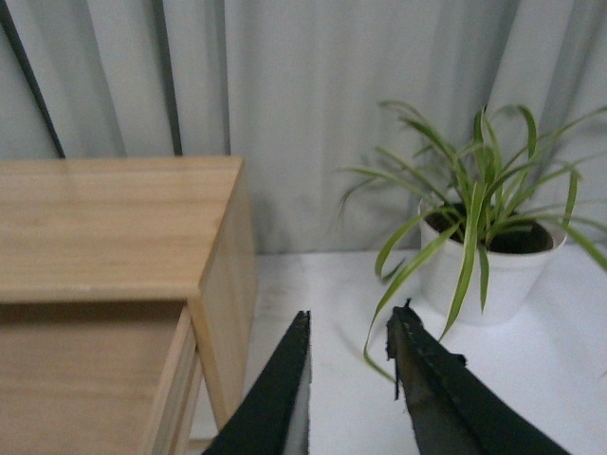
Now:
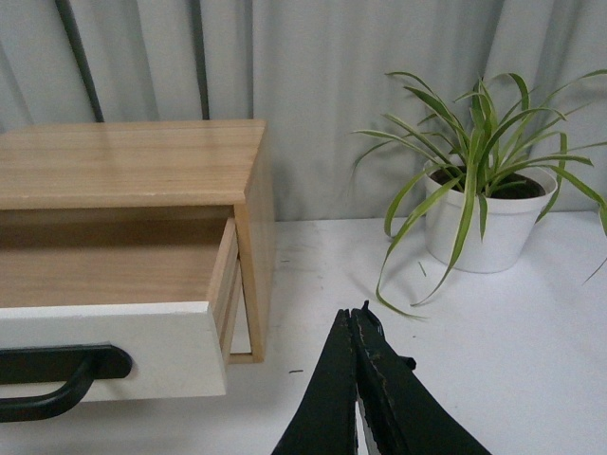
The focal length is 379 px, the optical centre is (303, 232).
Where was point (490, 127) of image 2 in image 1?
[493, 171]
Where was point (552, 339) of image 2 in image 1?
[559, 415]
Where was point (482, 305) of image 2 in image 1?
[480, 368]
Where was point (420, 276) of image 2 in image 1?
hidden
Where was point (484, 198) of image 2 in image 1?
[485, 253]
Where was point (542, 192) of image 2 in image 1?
[550, 244]
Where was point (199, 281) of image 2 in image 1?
[150, 378]
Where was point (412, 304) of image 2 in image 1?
hidden
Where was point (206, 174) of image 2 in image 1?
[158, 252]
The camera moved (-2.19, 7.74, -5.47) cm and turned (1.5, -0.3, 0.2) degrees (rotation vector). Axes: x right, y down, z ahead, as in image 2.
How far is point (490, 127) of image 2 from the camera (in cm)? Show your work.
Same point in image 1: (493, 171)
Lens distortion: small
Without the rotation = (493, 171) rotated by (-1.5, 0.3, -0.2) degrees = (495, 180)
Disparity in y = 180 - 127 = 53 px
Pixels from centre = 180 - 232 = -52 px
Depth = (focal length · move down - pixels from centre · move ahead) / disparity = (379 · 7.74 - (-52) · (-5.47)) / 53 = (2933.46 - 284.44) / 53 = 2649.02 / 53 = 50.0 cm
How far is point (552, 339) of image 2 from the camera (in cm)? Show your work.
Same point in image 1: (559, 415)
Lens distortion: small
Without the rotation = (559, 415) rotated by (-1.5, 0.3, -0.2) degrees = (566, 427)
Disparity in y = 427 - 339 = 88 px
Pixels from centre = 427 - 232 = 195 px
Depth = (focal length · move down - pixels from centre · move ahead) / disparity = (379 · 7.74 - 195 · (-5.47)) / 88 = (2933.46 - (-1066.65)) / 88 = 4000.11 / 88 = 45.5 cm
